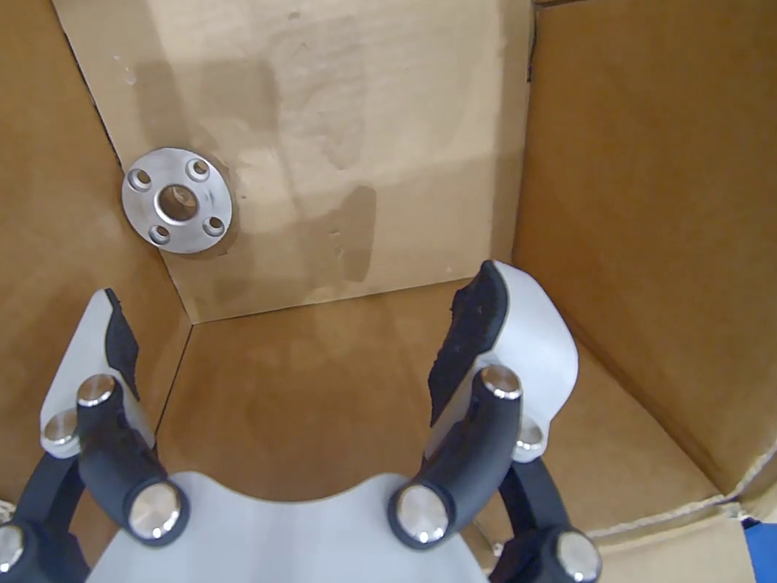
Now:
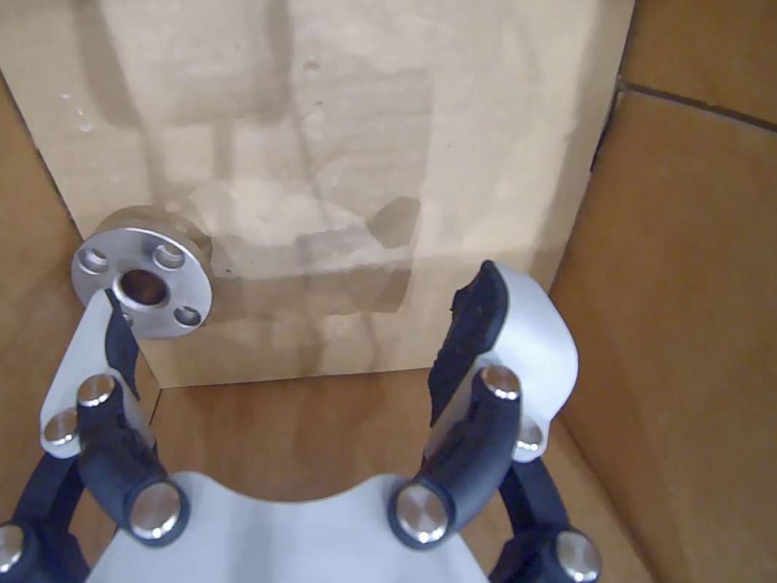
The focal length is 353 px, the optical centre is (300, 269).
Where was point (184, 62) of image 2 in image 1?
[201, 22]
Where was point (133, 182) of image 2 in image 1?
[167, 124]
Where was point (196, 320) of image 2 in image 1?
[221, 231]
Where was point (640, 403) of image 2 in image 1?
[598, 256]
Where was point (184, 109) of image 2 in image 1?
[203, 59]
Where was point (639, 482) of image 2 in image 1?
[612, 327]
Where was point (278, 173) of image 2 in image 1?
[277, 105]
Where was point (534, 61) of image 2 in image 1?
out of view
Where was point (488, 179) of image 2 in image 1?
[444, 95]
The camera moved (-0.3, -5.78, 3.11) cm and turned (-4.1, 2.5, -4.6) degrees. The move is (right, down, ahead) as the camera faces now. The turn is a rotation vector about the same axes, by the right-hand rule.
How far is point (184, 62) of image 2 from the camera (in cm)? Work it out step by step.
Same point in image 1: (201, 22)
Lens distortion: too large to triangulate
Depth by eye ≈ 11.4 cm
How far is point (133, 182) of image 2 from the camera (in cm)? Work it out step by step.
Same point in image 1: (167, 124)
Lens distortion: small
Without the rotation = (167, 124) rotated by (4.1, -2.5, 4.6) degrees = (158, 79)
Shift in y = 79 - 182 = -103 px
Pixels from centre = 79 - 269 = -190 px
Depth = (focal length × move down - pixels from centre × move ahead) / shift = (353 × (-5.78) - (-190) × 3.11) / (-103) = (-2040.34 - (-590.9)) / (-103) = -1449.44 / (-103) = 14.1 cm
